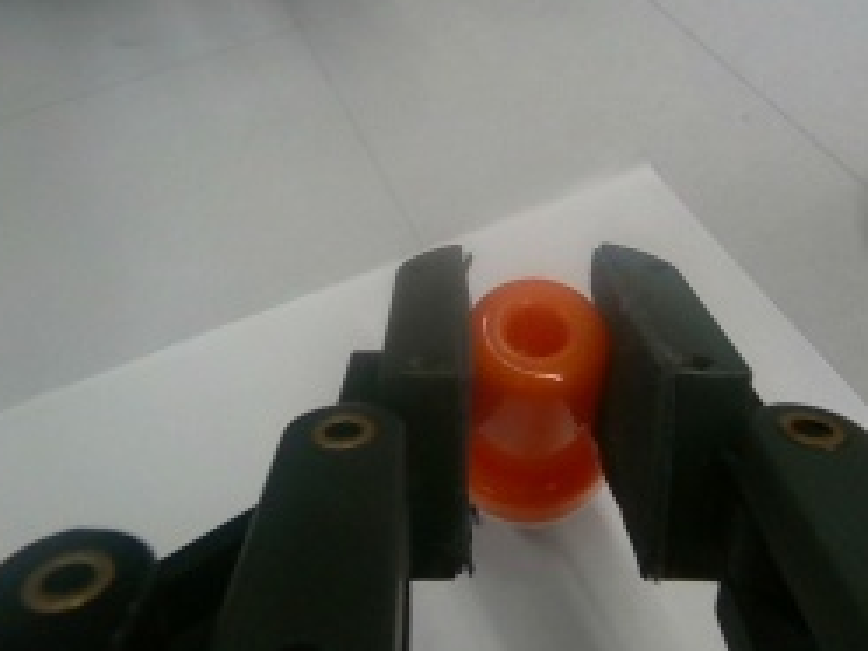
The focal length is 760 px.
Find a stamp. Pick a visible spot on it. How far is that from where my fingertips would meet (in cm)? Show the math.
Where the fingertips would meet: pixel (524, 313), depth ≈ 11.2 cm
Stamp: pixel (530, 397), depth ≈ 8.8 cm
Forward = object depth − fingertip depth = 8.8 − 11.2 = -2.4 cm
Right of the fingertips ≈ -0.1 cm
Down from the fingertips ≈ 0.8 cm
Total distance = √(forward² + right² + down²) = √((-2.4)² + (-0.1)² + 0.8²) = 2.5 cm
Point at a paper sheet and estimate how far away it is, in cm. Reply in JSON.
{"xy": [232, 390], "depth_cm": 14.4}
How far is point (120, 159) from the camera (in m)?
0.19
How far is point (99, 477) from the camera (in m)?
0.14
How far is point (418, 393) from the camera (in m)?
0.07
